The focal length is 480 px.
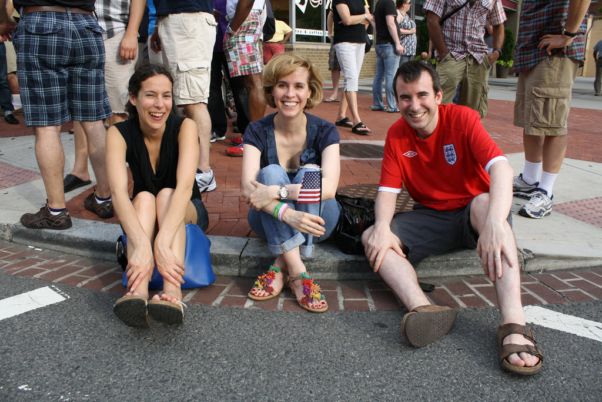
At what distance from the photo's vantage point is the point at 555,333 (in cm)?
234

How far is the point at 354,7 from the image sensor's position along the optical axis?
7.12 meters

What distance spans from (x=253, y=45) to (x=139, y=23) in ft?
5.03

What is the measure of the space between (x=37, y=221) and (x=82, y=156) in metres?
1.11

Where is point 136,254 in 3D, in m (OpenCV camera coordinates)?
(-0.84, 0.27, 2.46)

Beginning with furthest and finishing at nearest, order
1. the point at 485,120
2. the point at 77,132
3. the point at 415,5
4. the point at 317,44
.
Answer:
the point at 415,5 > the point at 317,44 > the point at 485,120 > the point at 77,132

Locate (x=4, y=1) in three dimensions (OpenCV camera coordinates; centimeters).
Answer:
(-215, -145, 352)

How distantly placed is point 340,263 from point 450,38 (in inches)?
106

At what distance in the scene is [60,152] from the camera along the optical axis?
137 inches

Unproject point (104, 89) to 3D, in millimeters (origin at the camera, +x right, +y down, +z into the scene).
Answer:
(-1533, -866, 3773)

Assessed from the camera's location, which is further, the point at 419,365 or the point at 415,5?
the point at 415,5

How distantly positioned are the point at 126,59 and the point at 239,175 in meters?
1.46

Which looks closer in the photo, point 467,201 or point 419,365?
point 419,365

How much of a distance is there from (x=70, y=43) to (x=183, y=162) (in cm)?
146

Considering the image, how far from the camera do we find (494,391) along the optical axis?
76.0 inches

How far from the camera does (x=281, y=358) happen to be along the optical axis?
217 centimetres

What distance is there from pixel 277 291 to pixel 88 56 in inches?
89.5

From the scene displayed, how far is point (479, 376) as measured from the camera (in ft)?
6.66

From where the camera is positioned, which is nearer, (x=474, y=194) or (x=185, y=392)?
(x=185, y=392)

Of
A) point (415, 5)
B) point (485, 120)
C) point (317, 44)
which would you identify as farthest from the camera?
point (415, 5)

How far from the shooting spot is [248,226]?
3.55m

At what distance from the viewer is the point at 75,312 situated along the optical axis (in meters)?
2.55

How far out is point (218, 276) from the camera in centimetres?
306
